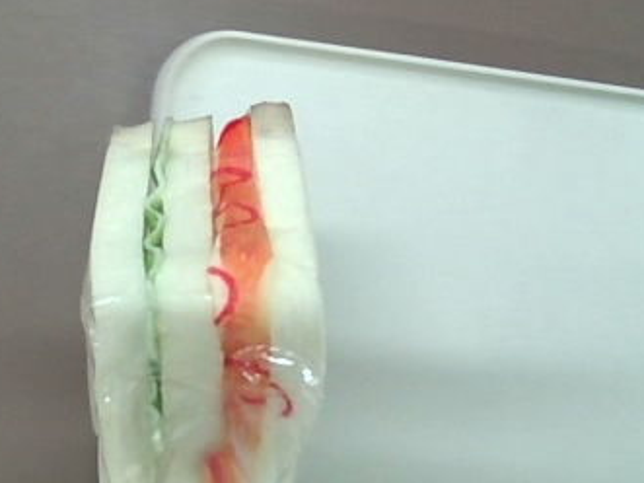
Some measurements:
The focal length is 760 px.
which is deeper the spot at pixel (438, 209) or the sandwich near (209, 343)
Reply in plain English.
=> In this photo, of the spot at pixel (438, 209) and the sandwich near (209, 343), the more distant one is the spot at pixel (438, 209).
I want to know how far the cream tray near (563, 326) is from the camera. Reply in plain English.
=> Measured from the camera, the cream tray near (563, 326) is 15.7 inches away.
